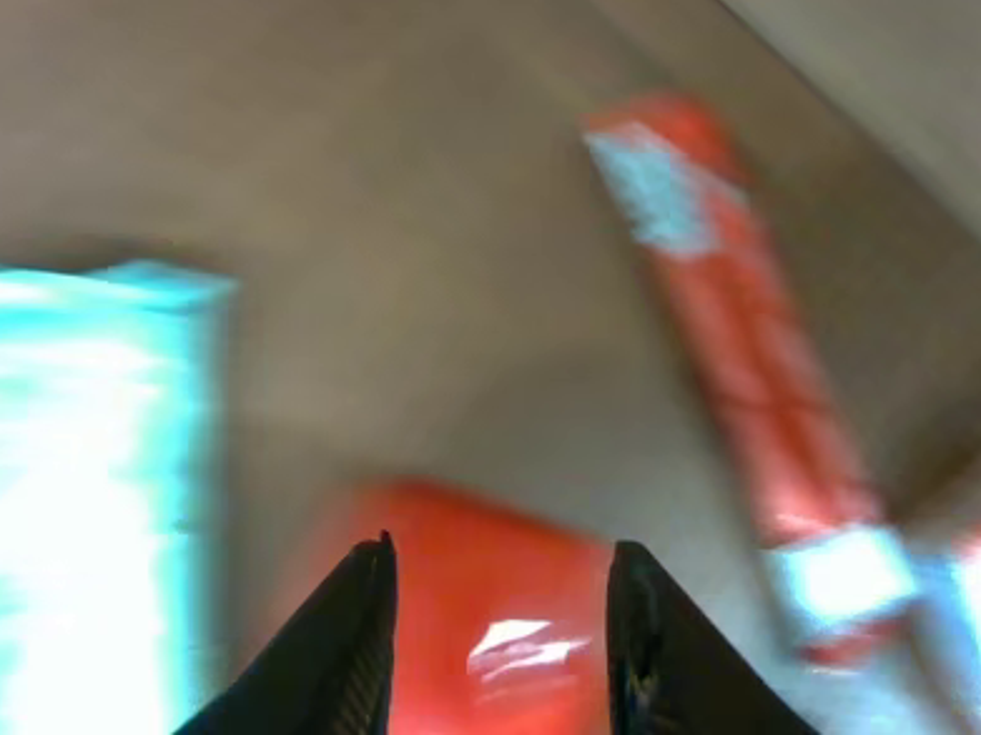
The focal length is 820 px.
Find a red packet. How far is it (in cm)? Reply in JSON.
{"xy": [656, 144], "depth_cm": 23.9}
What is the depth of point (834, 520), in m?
0.22
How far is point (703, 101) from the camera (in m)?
0.25
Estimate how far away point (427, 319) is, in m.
0.22
